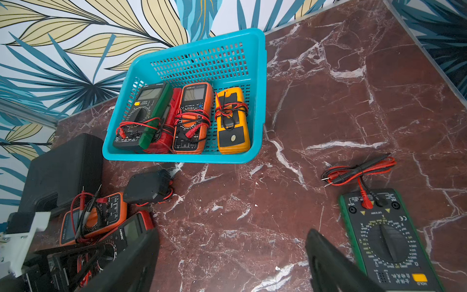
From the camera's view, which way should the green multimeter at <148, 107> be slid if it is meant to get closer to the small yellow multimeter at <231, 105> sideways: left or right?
right
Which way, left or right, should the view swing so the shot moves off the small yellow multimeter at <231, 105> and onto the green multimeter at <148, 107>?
left
